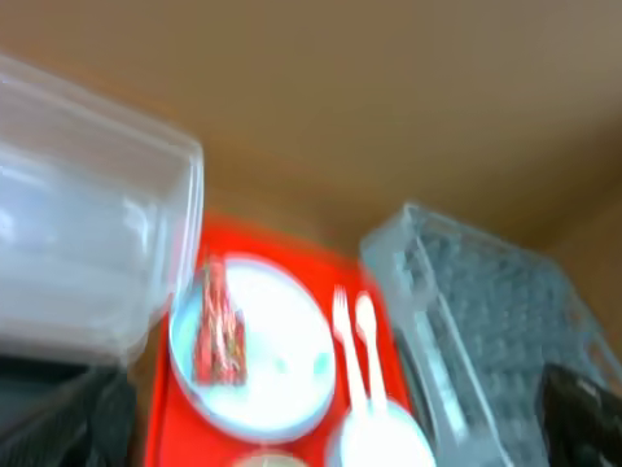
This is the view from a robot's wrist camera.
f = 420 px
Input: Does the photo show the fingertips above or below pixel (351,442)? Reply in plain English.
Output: The fingertips appear above pixel (351,442) in the photo.
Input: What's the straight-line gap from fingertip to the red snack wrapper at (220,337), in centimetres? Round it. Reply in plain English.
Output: The gap from the gripper tips to the red snack wrapper at (220,337) is around 33 cm.
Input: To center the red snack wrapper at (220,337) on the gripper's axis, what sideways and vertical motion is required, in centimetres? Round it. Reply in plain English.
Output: The in-plane displacement from the gripper axis to the red snack wrapper at (220,337) amounts to 11 cm left and 19 cm down.
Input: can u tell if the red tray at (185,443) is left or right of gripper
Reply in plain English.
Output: The side of the gripper that the red tray at (185,443) is on is the left.
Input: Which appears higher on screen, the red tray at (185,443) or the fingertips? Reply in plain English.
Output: The fingertips are higher in the image.
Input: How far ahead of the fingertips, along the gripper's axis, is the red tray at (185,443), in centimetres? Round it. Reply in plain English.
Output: The along-axis distance from the fingertips to the red tray at (185,443) works out to 16 cm.
